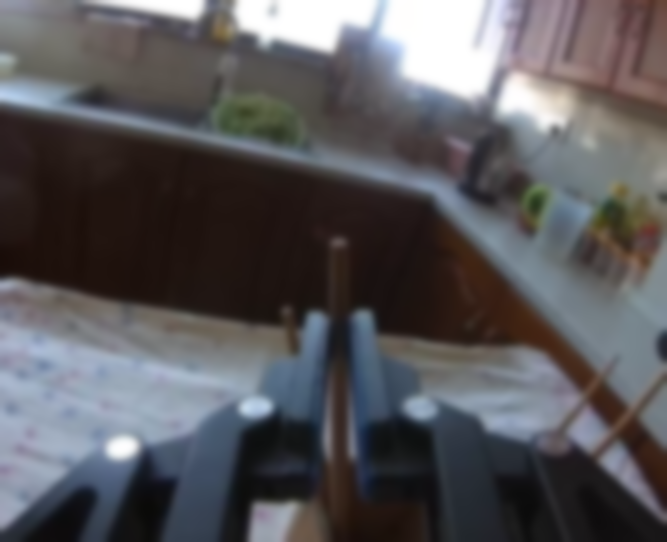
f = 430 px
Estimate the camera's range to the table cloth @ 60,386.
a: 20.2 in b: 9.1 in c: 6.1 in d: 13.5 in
d
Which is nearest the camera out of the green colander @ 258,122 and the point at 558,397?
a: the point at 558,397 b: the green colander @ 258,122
a
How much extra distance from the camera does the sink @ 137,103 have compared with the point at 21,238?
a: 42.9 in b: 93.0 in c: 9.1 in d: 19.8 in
c
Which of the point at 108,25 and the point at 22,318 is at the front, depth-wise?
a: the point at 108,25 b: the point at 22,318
b
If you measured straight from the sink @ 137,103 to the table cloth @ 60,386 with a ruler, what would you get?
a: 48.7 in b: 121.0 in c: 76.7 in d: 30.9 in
a
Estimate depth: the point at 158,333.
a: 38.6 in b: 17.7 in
b
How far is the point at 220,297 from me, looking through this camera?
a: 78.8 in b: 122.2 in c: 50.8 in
c
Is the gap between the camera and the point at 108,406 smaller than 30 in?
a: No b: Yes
b
